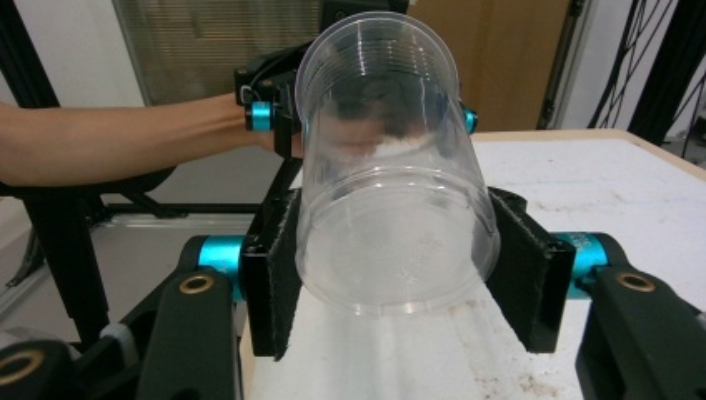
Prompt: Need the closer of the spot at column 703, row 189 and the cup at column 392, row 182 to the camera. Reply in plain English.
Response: Going with the cup at column 392, row 182.

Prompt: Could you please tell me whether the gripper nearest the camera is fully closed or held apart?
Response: Held apart, around a clear cup

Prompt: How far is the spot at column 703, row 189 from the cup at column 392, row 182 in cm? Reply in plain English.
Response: The distance is about 52.2 centimetres.

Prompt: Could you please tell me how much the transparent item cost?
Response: Sorry, the photo can't show that.

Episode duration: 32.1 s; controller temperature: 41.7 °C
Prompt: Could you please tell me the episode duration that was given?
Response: The episode duration given was 32.1 s.

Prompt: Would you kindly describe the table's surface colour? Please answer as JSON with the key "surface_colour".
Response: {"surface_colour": "white"}

